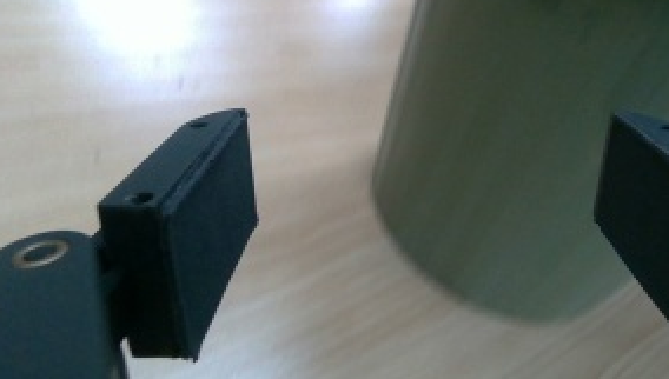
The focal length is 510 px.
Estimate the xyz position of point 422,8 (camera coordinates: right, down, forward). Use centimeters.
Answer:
(3.9, -7.9, 21.6)

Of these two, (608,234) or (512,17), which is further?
(512,17)

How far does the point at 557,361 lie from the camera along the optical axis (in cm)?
24.9

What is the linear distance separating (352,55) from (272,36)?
0.210ft

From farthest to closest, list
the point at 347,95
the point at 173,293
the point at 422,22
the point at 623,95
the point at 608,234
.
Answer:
the point at 347,95, the point at 422,22, the point at 623,95, the point at 608,234, the point at 173,293

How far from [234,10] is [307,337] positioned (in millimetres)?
285

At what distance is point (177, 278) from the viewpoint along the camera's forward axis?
7.9cm

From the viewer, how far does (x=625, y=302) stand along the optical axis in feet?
0.93

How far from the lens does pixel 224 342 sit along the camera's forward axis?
22.7cm

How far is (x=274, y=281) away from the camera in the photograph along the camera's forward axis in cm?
25.1

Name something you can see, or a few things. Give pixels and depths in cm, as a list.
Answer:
- bucket [559, 111]: 17.1 cm

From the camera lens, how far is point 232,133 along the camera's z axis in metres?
0.10

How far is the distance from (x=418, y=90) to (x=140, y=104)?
6.95 inches

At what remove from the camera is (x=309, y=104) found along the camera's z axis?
350 mm

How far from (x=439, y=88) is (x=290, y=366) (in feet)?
0.44

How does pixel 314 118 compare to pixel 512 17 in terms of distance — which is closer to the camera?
pixel 512 17

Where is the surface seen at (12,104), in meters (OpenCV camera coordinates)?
(-0.172, -0.047, 0.295)

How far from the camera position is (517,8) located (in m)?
0.16
